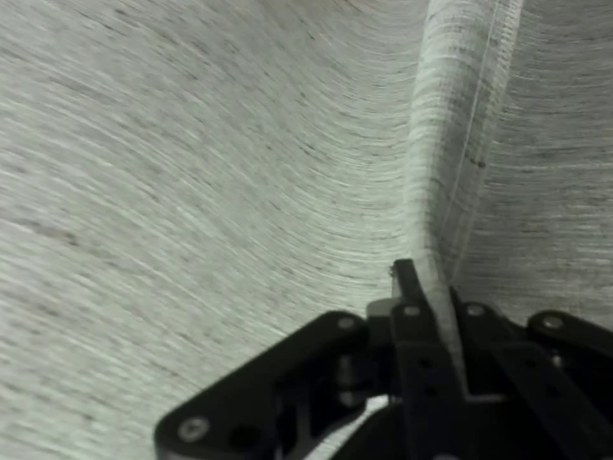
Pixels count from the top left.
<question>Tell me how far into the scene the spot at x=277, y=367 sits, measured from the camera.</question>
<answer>Approx. 4.0 in.</answer>
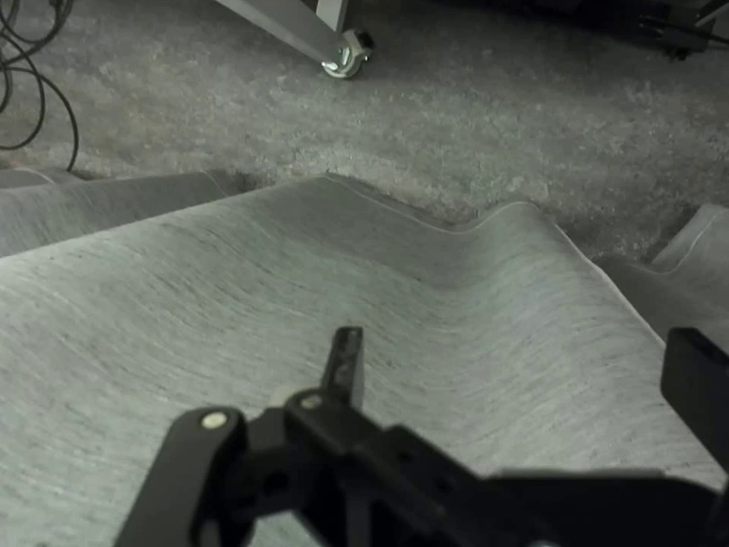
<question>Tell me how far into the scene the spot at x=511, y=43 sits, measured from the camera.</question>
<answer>Approx. 45.8 in.</answer>
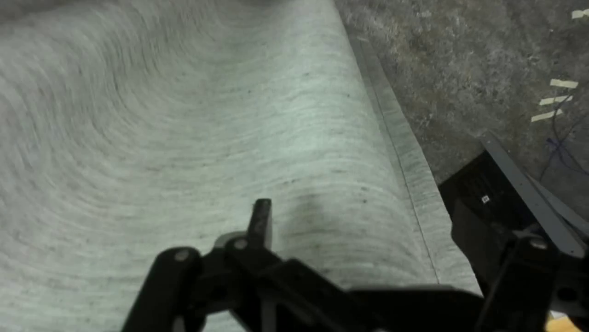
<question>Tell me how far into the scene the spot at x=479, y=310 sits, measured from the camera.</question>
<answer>Approx. 3.4 in.</answer>
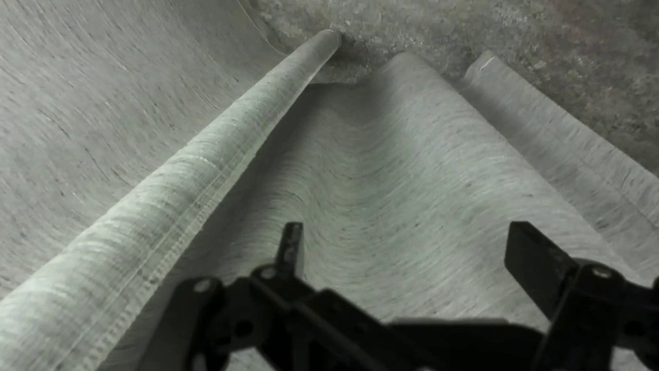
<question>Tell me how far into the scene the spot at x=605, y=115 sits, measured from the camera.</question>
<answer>Approx. 49.2 in.</answer>
